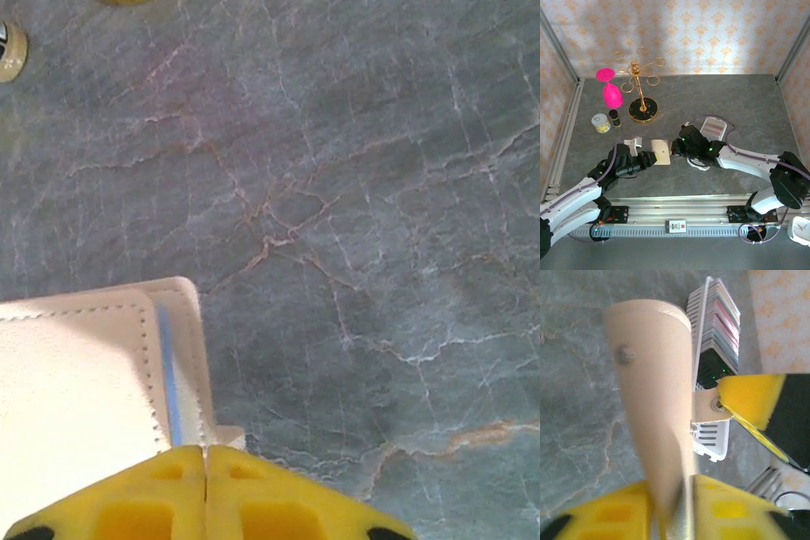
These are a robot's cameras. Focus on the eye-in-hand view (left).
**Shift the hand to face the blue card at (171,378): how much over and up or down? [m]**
left by 0.009 meters, up by 0.004 meters

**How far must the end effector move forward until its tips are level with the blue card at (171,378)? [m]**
0.023 meters

